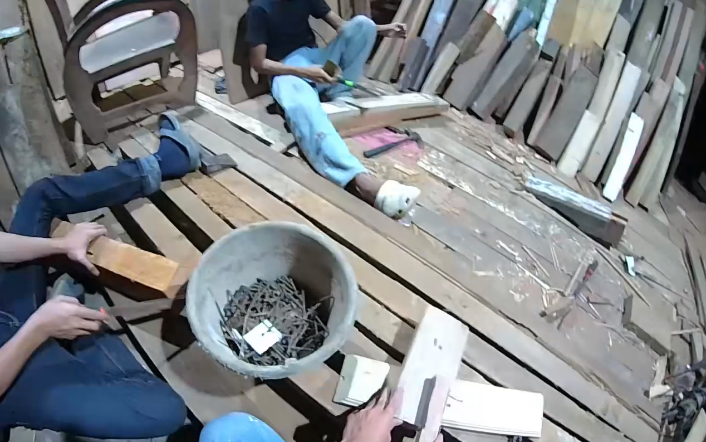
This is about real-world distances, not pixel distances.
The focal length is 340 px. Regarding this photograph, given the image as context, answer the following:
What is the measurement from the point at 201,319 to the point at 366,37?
1.282 metres

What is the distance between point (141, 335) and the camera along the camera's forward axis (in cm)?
64.4

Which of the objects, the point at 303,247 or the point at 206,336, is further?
the point at 303,247

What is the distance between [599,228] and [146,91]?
7.151 ft

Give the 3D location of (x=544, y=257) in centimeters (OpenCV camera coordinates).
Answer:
(69.2, 12.1, 108.9)

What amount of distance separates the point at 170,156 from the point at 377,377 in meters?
0.824

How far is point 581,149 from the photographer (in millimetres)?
1461

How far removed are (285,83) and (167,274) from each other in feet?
2.804

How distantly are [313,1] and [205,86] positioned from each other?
66.1 centimetres

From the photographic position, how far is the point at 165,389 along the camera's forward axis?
569mm

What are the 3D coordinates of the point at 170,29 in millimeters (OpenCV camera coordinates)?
(-760, -838, 1148)

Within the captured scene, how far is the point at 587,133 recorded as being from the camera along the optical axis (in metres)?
1.451

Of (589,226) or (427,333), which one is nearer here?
(427,333)

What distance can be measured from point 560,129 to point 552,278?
940 millimetres

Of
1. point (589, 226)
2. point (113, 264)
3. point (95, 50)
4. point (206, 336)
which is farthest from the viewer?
point (589, 226)

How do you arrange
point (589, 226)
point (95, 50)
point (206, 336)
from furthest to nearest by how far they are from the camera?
point (589, 226)
point (95, 50)
point (206, 336)

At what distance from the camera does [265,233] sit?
0.627 meters

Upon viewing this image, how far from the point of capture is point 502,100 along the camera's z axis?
1.615 meters

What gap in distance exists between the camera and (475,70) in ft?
5.316

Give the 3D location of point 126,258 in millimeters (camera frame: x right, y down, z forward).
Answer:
(-496, 78, 632)

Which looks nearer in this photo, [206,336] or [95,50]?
[206,336]

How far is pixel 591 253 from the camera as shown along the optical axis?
1.138m

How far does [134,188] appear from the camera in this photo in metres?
0.836
